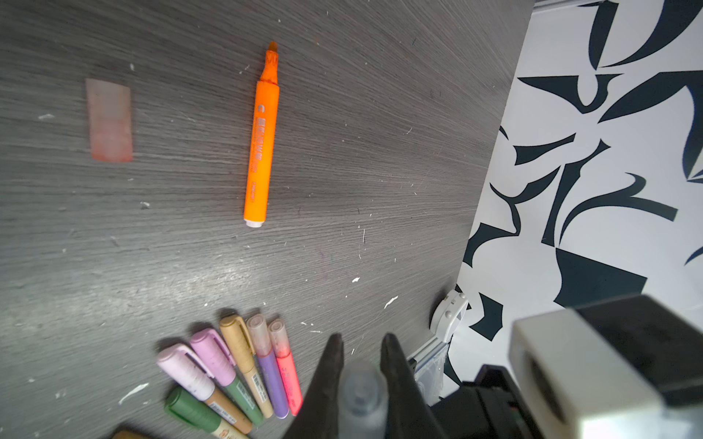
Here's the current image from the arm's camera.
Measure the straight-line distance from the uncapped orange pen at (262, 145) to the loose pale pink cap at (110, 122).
Approx. 0.076 m.
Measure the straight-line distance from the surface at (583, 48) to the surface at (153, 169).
Approx. 0.725 m.
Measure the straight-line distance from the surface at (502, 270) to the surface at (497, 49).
Approx. 0.450 m.
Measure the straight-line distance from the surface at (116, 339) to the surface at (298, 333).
Approx. 0.151 m.
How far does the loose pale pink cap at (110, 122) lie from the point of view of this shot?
Approx. 0.121 m.
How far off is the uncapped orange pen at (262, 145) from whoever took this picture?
Approx. 0.175 m.
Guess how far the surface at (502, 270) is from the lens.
Approx. 0.602 m.
